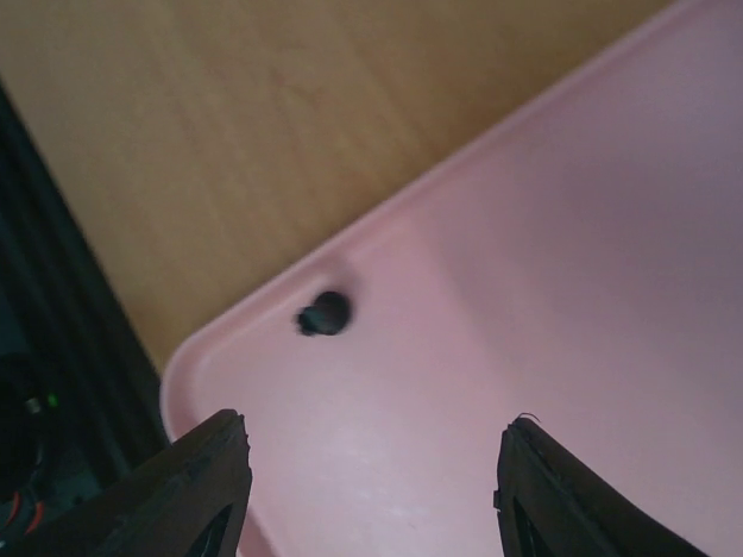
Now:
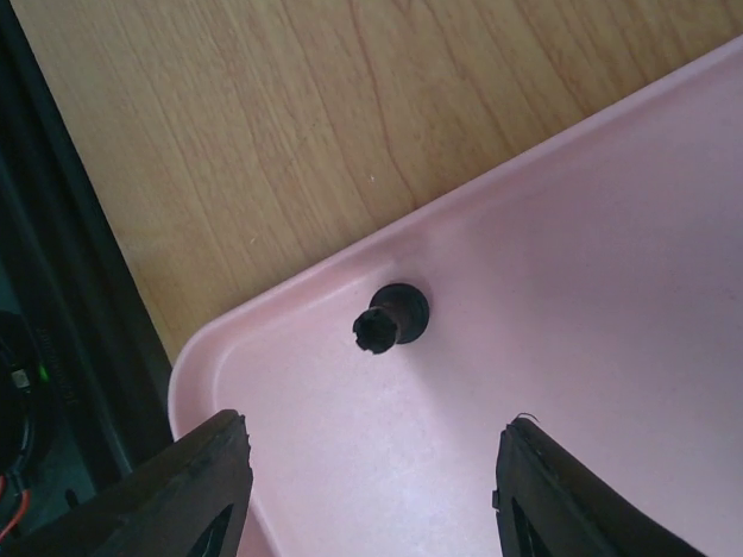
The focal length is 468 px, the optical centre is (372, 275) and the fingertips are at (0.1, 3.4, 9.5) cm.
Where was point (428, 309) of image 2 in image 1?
[354, 306]
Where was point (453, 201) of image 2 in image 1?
[362, 227]
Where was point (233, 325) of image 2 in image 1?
[208, 337]
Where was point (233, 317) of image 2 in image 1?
[207, 330]
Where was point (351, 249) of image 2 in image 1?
[292, 268]
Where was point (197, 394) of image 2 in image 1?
[185, 399]
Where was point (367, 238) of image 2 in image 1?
[303, 259]
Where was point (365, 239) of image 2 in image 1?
[301, 260]
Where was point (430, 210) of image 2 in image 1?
[347, 234]
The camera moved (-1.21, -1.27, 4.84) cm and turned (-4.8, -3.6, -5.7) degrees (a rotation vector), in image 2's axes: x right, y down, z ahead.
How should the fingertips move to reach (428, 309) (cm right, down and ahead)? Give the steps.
Same point in image 1: (354, 306)
Lens distortion: small
Without the rotation = (354, 306) rotated by (4.8, 3.6, 5.7) degrees = (382, 266)
Shift in x = 382 - 428 = -46 px
Pixels from centre = 382 - 372 = 10 px
Depth = (focal length × move right - pixels from centre × move ahead) / shift = (468 × (-1.21) - 10 × 4.84) / (-46) = (-566.28 - 48.4) / (-46) = -614.68 / (-46) = 13.4 cm
Right of the camera = (x - centre x) × depth / focal length = (428 - 372) × 13.4 / 468 = 1.6 cm
Down from the camera = (y - centre y) × depth / focal length = (309 - 275) × 13.4 / 468 = 1.0 cm
Offset = (right, down, depth) - fingertips = (1.6, 1.0, 13.4) - (0.1, 3.4, 9.5) = (1.5, -2.4, 3.9) cm
Between the fingers? no
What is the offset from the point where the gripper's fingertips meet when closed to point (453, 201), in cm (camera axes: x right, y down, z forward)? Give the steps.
Same point in image 1: (362, 227)
Lens distortion: small
Without the rotation = (362, 227) rotated by (4.8, 3.6, 5.7) degrees = (398, 188)
Shift in x = 398 - 453 = -55 px
Pixels from centre = 398 - 372 = 26 px
Depth = (focal length × move right - pixels from centre × move ahead) / shift = (468 × (-1.21) - 26 × 4.84) / (-55) = (-566.28 - 125.84) / (-55) = -692.12 / (-55) = 12.6 cm
Right of the camera = (x - centre x) × depth / focal length = (453 - 372) × 12.6 / 468 = 2.2 cm
Down from the camera = (y - centre y) × depth / focal length = (201 - 275) × 12.6 / 468 = -2.0 cm
Offset = (right, down, depth) - fingertips = (2.2, -2.0, 12.6) - (0.1, 3.4, 9.5) = (2.1, -5.4, 3.1) cm
Between the fingers? no
